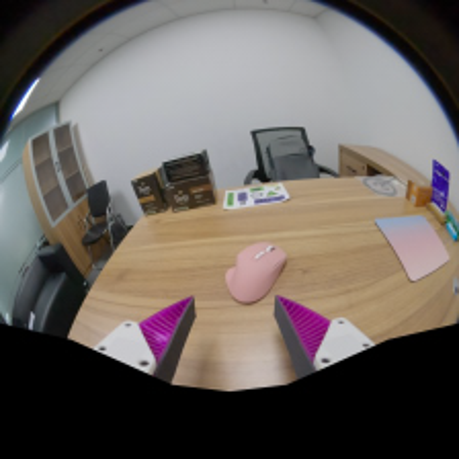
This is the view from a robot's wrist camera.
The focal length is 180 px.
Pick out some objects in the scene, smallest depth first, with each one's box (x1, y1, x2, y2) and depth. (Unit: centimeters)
1. pink computer mouse: [225, 242, 287, 303], 27.2 cm
2. dark brown box: [164, 170, 217, 213], 53.3 cm
3. dark brown box: [131, 170, 168, 215], 54.0 cm
4. white printed booklet: [223, 182, 289, 209], 55.5 cm
5. black office chair: [244, 127, 338, 184], 107.7 cm
6. black office chair: [82, 180, 123, 268], 165.0 cm

